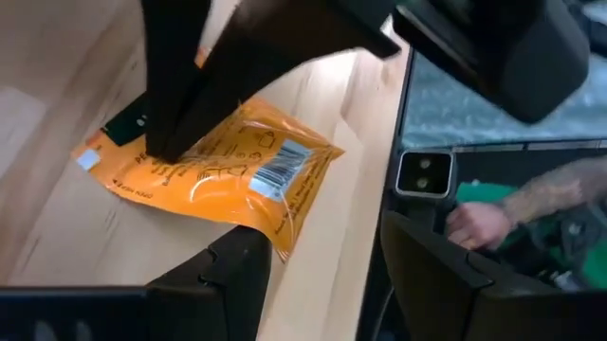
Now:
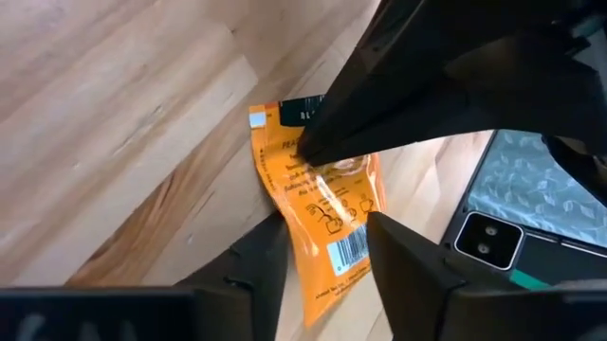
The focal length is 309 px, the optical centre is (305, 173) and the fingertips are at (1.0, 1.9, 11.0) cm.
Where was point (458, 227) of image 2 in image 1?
[396, 170]
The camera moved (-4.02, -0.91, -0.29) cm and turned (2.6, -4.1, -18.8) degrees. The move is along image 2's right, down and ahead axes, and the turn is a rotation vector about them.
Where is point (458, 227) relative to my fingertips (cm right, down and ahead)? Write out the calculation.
Match in image 1: (396, 170)
Lens distortion: small
Without the rotation = (396, 170) rotated by (-2.6, 4.1, 18.8) degrees = (414, 218)
Shift in x = 414 − 458 = -44 px
Pixels from centre = 414 − 305 = 109 px
Depth = (focal length × move right − pixels from centre × move ahead) ÷ shift = (309 × (-4.02) − 109 × (-0.29)) ÷ (-44) = (-1242.18 − (-31.61)) ÷ (-44) = -1210.57 ÷ (-44) = 27.5 cm
Right of the camera = (x − centre x) × depth ÷ focal length = (458 − 305) × 27.5 ÷ 309 = 13.6 cm
Down from the camera = (y − centre y) × depth ÷ focal length = (227 − 173) × 27.5 ÷ 309 = 4.8 cm
Offset = (right, down, depth) − fingertips = (13.6, 4.8, 27.5) − (1.0, 1.9, 11.0) = (12.6, 2.9, 16.5) cm
Would the fingertips close on that exact spot? no
